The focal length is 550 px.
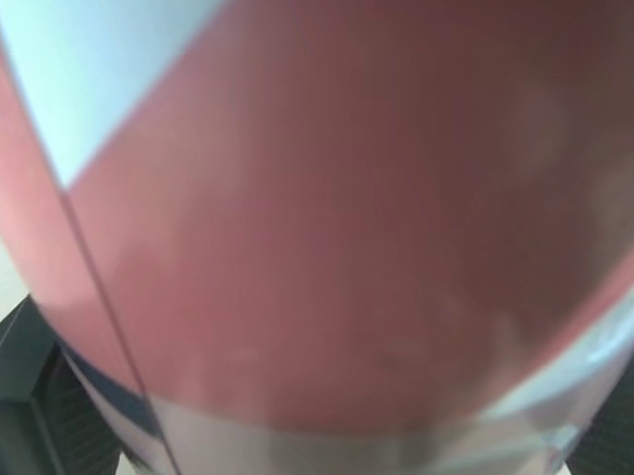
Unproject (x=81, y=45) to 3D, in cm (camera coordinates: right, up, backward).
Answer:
(-2.0, 1.6, -4.4)

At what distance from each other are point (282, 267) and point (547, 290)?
2.6 centimetres

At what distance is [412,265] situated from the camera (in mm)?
50

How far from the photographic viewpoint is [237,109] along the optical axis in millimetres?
44

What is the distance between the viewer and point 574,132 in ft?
0.154

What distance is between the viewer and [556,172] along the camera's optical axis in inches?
1.91

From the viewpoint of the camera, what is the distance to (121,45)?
43 millimetres

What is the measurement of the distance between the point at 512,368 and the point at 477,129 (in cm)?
2.7

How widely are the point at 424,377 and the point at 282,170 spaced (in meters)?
0.026

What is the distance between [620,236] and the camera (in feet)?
0.182

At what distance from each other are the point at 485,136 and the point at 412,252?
0.012 m

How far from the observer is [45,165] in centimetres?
5.1

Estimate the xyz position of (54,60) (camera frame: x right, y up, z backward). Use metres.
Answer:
(-0.023, 0.016, -0.046)

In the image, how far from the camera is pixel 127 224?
1.98 inches

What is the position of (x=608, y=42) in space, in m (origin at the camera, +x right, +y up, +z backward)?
(0.023, 0.016, -0.044)

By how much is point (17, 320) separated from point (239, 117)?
0.042 m

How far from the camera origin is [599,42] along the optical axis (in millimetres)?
44
